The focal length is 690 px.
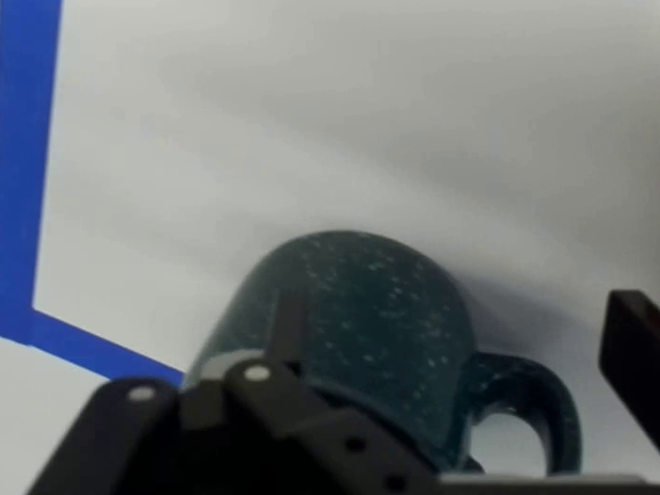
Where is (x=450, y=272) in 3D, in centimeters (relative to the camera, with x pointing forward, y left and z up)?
(25.3, -4.4, -0.9)

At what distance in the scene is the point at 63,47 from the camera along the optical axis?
0.241 m

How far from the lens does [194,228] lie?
0.268 meters

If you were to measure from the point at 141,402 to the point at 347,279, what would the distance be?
118 mm

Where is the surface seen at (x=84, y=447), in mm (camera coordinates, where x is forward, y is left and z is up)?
(99, 35, -29)

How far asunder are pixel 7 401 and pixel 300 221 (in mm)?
198

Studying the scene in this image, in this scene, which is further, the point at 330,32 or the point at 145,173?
the point at 145,173

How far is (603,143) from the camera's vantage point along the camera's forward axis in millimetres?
216

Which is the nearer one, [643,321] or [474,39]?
[643,321]

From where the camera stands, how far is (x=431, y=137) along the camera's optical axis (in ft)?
0.745

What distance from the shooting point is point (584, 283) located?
0.243 m

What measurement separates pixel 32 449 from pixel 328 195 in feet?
0.763

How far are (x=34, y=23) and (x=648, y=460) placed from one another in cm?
28.5

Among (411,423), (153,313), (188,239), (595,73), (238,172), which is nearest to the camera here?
(411,423)

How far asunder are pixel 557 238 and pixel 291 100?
0.102 m

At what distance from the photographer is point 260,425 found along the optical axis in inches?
4.18

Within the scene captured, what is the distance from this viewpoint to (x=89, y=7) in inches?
9.09

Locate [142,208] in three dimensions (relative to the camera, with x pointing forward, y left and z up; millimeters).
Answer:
(269, 73, 15)

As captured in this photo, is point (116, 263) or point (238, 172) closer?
point (238, 172)

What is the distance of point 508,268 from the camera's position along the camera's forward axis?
246 millimetres

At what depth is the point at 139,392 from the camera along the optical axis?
0.112m

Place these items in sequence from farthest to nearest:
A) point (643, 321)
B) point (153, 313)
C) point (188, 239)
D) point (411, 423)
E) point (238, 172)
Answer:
point (153, 313)
point (188, 239)
point (238, 172)
point (411, 423)
point (643, 321)

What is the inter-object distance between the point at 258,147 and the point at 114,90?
0.181 ft
